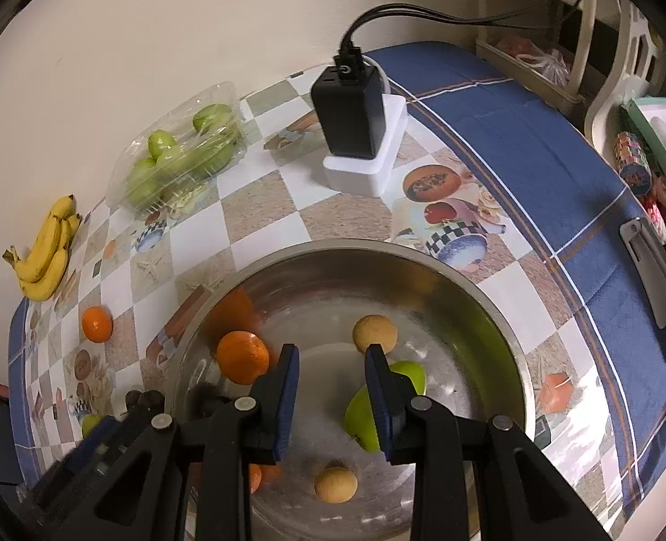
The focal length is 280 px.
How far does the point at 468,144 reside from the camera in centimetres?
22.8

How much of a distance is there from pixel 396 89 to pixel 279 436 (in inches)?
14.22

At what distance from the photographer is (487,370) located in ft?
0.468

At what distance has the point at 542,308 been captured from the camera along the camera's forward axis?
158mm

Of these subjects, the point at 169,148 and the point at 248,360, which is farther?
the point at 169,148

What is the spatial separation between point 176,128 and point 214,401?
34.2 cm

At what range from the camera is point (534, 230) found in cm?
18.1

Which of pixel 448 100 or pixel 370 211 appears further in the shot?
pixel 448 100

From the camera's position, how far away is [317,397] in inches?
6.68

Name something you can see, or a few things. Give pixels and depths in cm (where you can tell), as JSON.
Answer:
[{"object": "green fruit", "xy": [414, 373]}, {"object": "white block", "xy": [366, 170], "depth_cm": 20.1}, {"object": "steel bowl", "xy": [478, 288]}]

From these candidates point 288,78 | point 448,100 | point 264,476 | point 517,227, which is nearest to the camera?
point 264,476

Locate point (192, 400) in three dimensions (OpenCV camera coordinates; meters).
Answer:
(-0.102, 0.093, 0.165)

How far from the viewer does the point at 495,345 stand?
0.136 metres

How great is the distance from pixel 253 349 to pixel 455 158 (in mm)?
233

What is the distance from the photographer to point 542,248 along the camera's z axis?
174 millimetres

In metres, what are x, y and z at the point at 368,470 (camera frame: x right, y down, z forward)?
(0.023, 0.129, 0.143)

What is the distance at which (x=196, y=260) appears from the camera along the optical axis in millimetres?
236

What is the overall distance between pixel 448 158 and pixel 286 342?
21.2 cm
